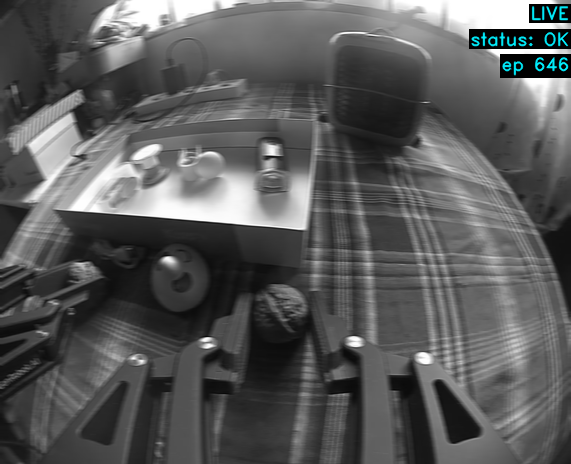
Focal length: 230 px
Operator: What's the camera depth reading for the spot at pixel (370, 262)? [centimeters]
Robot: 14.5 cm
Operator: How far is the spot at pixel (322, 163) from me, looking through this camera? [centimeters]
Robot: 22.1 cm
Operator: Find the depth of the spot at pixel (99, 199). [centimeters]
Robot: 17.1 cm
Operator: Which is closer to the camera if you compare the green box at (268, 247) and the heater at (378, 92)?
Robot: the green box
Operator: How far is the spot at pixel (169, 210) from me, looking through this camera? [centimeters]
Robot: 18.0 cm
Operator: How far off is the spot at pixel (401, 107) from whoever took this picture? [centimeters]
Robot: 20.2 cm
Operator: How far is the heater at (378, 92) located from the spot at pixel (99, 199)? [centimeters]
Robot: 30.1 cm
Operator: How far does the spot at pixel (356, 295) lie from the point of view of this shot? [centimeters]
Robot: 13.0 cm
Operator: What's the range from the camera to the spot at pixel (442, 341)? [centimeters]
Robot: 10.5 cm
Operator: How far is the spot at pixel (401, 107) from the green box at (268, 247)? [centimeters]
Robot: 20.9 cm
